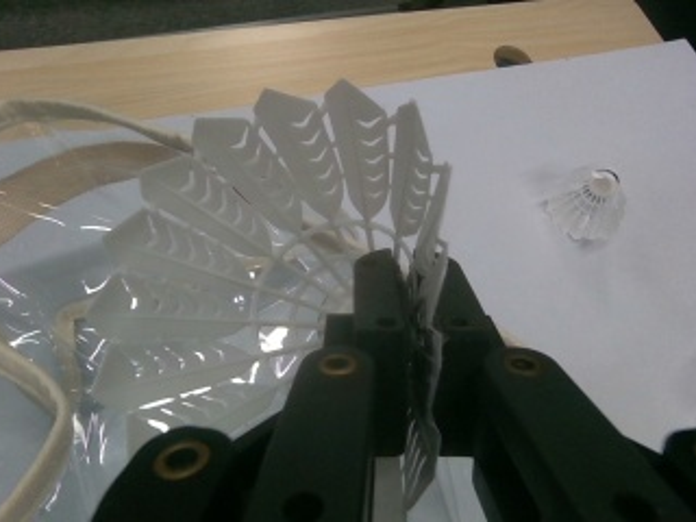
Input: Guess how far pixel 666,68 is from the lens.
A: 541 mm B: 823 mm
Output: A
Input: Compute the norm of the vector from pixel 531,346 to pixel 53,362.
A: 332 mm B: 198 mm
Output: A
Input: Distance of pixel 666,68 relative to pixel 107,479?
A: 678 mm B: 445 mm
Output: A
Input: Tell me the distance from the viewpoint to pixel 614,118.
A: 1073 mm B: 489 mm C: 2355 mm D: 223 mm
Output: B
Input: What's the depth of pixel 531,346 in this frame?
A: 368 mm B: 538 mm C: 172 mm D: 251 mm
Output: A
